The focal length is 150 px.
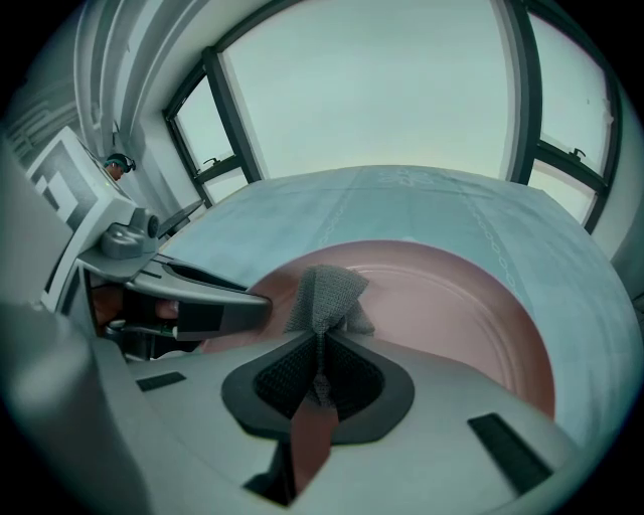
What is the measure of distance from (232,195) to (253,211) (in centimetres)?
38.0

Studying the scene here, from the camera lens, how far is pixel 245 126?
0.830m

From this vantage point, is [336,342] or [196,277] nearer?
[336,342]

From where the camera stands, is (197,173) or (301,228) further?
(197,173)

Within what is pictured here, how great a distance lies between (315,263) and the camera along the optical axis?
14.7 cm

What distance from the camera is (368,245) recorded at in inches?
5.60

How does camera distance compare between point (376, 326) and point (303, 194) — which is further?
point (303, 194)

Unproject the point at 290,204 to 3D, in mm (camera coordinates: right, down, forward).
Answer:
(-75, -126, 356)

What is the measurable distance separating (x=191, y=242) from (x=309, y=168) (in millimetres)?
835

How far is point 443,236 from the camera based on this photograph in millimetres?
174

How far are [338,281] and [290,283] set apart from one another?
0.180ft

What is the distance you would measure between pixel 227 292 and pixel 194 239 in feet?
1.312

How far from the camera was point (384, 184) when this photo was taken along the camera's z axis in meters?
0.335

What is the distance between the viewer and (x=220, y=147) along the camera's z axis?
1.021m

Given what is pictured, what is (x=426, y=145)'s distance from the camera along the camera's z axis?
0.559 meters

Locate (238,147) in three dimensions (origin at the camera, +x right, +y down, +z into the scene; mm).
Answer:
(-592, -789, 881)

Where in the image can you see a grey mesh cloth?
(324, 290)

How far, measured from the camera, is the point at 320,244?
216 mm
